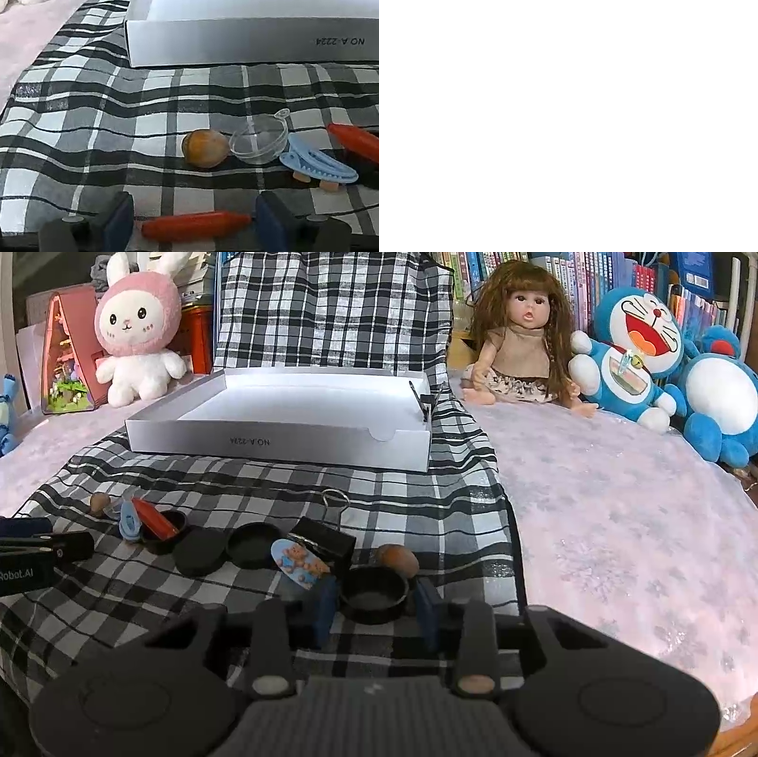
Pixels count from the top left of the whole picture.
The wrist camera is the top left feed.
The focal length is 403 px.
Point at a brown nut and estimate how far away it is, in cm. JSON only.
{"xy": [206, 147], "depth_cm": 19.2}
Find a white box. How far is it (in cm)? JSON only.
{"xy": [307, 42], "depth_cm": 27.1}
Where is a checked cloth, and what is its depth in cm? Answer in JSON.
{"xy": [102, 110], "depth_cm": 23.5}
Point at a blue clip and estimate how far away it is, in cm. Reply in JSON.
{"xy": [318, 166], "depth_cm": 17.7}
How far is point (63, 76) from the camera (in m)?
0.257
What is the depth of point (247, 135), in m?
0.216
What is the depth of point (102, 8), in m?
0.393
